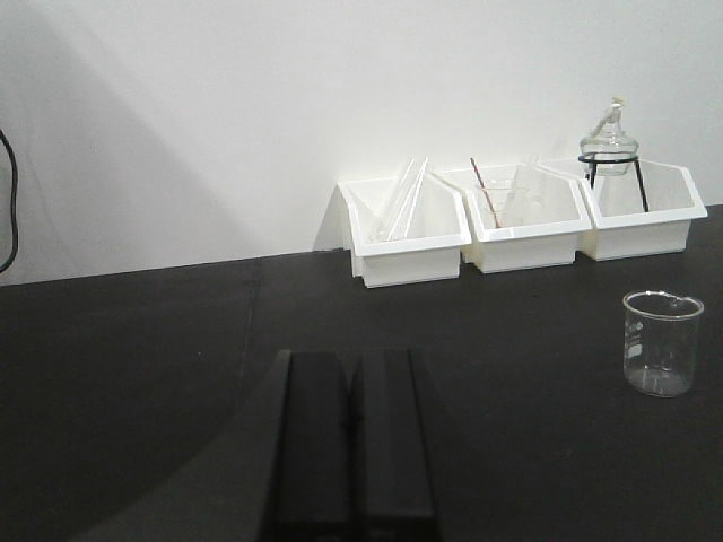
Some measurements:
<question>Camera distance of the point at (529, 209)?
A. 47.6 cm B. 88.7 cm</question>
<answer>B.</answer>
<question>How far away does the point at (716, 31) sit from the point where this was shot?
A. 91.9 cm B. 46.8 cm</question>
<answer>A.</answer>
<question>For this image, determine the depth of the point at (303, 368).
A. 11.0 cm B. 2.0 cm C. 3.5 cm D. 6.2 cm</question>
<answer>A.</answer>
